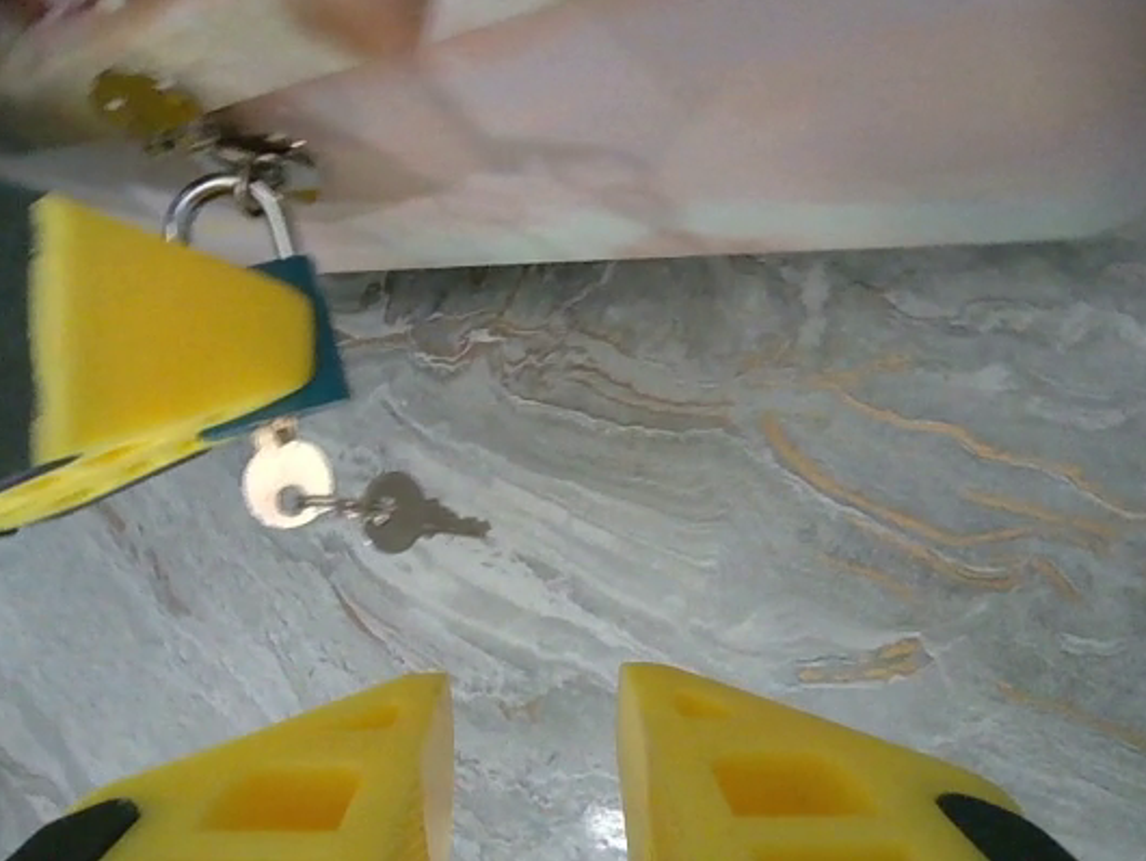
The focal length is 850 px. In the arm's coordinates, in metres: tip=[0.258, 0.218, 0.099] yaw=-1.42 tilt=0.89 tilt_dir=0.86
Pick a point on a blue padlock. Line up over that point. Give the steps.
Blue padlock: pixel (327, 338)
Where the gripper would land: (820, 640)
Gap right in the picture ≈ -0.046 m
Gap up in the picture ≈ 0.051 m
Picture right, in the arm's axes = (cos(yaw), sin(yaw)) = (cos(-1.42), sin(-1.42)) = (0.150, -0.989)
Picture up, in the arm's axes = (-sin(yaw), cos(yaw)) = (0.989, 0.150)
Move = gap right * picture right + gap up * picture up = -0.046 * (0.150, -0.989) + 0.051 * (0.989, 0.150) = (0.044, 0.053) m
New position = tip + move = (0.258, 0.218) + (0.044, 0.053) = (0.302, 0.271) m
Distance to move = sqrt(0.044^2 + 0.053^2) = 0.069 m
Lined up to begin with (within 0.02 m)? 0.069 >= 0.02, so no
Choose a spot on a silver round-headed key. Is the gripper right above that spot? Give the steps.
Silver round-headed key: pixel (282, 485)
Where the gripper would land: (820, 640)
Gap right in the picture ≈ -0.054 m
Gap up in the picture ≈ 0.028 m
Picture right, in the arm's axes = (cos(yaw), sin(yaw)) = (cos(-1.42), sin(-1.42)) = (0.150, -0.989)
Picture up, in the arm's axes = (-sin(yaw), cos(yaw)) = (0.989, 0.150)
Move = gap right * picture right + gap up * picture up = -0.054 * (0.150, -0.989) + 0.028 * (0.989, 0.150) = (0.020, 0.058) m
New position = tip + move = (0.258, 0.218) + (0.020, 0.058) = (0.278, 0.276) m
Distance to move = sqrt(0.020^2 + 0.058^2) = 0.061 m
Lined up (within 0.02 m)? 0.061 >= 0.02, so no
